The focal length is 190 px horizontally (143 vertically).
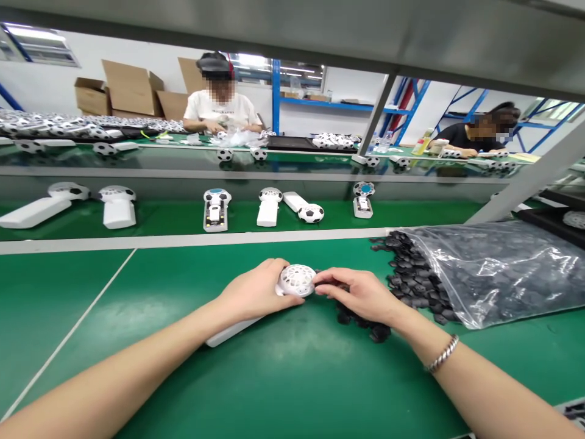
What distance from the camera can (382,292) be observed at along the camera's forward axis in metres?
0.225

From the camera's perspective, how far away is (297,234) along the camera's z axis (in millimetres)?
448

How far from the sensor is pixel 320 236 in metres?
0.444

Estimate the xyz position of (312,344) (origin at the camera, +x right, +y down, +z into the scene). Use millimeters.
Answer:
(27, 222, 253)

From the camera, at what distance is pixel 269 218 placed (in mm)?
465

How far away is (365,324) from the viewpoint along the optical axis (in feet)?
0.895

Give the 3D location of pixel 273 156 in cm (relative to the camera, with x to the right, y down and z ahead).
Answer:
(-29.7, -137.2, 316.0)

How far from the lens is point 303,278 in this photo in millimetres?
287

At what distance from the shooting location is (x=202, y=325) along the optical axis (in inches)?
8.06

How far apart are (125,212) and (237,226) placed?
0.240 m

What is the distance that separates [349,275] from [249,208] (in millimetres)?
428

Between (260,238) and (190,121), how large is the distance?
4.234 ft

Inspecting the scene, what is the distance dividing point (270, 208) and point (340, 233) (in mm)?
193

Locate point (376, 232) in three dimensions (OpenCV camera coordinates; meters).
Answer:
(0.202, 0.042, 0.445)

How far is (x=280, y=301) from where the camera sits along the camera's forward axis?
0.251 metres

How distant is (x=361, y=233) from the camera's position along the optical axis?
1.468 feet
